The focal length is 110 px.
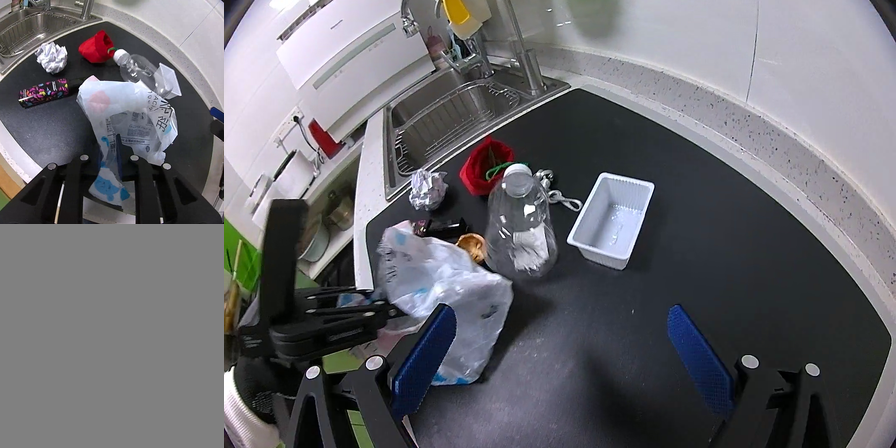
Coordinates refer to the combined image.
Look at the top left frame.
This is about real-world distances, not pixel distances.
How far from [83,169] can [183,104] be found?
298 millimetres

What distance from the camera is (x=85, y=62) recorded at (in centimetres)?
19.1

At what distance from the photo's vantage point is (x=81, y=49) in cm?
16.6

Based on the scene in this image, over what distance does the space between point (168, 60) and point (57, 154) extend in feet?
1.406

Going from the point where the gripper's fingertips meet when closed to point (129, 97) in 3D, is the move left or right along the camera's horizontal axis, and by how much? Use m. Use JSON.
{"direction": "right", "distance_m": 0.021}

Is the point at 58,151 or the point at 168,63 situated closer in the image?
the point at 58,151

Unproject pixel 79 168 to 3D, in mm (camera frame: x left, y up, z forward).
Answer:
(22, -39, 63)

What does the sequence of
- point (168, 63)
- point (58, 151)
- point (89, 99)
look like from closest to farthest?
point (89, 99) → point (58, 151) → point (168, 63)

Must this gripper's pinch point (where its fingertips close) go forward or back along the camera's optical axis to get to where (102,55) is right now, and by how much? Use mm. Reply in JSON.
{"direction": "forward", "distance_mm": 34}

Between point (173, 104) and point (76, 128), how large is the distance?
0.232 m

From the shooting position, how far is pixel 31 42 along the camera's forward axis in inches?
6.61

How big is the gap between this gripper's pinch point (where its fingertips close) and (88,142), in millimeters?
31

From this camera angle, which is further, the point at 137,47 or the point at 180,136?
the point at 137,47

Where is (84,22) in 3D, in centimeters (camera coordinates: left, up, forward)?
(9.1, 30.7, 25.4)

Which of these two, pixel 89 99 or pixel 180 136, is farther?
pixel 180 136

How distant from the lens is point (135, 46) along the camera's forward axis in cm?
27.6

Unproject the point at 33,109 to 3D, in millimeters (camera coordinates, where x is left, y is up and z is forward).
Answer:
(119, 3, 129)

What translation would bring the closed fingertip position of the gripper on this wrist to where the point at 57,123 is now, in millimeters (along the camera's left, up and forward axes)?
(72, 18, 6)

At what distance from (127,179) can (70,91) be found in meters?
0.138

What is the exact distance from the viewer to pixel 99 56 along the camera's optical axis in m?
0.166

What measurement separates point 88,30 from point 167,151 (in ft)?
1.236

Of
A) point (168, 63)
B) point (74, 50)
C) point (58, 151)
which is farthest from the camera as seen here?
point (168, 63)

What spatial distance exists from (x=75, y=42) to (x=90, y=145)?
0.235m

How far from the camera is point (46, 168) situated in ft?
0.194

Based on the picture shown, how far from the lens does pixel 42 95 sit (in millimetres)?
121

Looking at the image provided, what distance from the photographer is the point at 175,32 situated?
0.843ft

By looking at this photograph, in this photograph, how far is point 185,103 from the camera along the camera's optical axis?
0.260m
